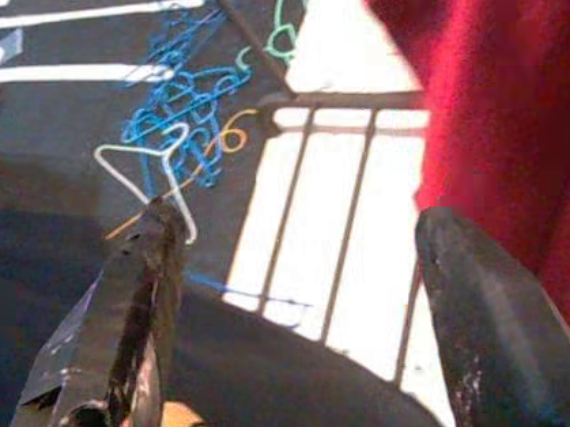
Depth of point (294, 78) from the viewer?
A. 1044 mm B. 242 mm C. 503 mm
A
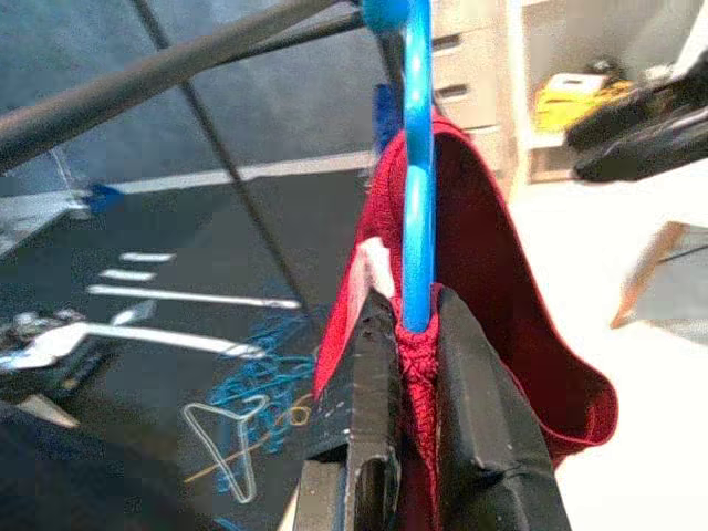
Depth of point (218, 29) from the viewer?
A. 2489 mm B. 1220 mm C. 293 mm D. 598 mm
C
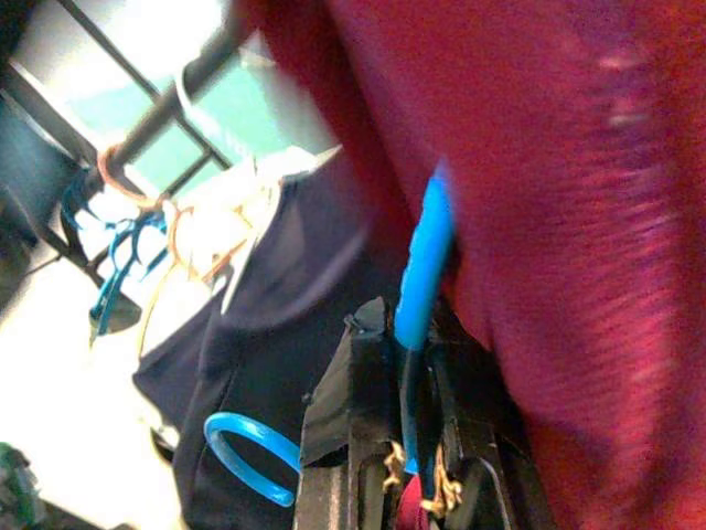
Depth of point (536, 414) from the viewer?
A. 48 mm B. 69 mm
B
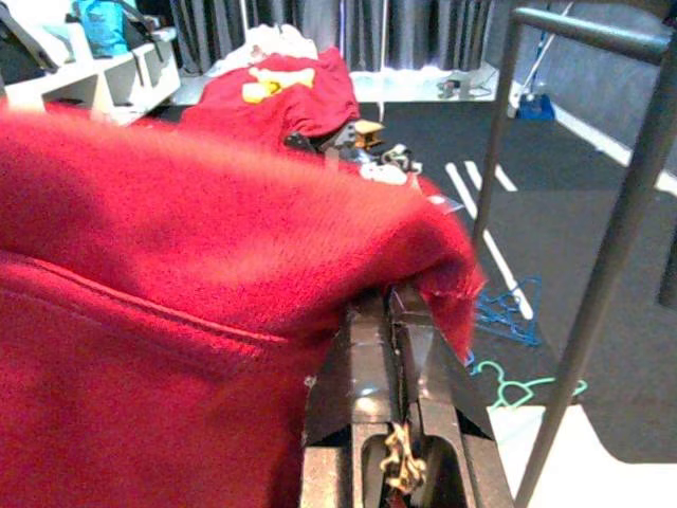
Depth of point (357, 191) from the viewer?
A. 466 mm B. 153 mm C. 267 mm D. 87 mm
D
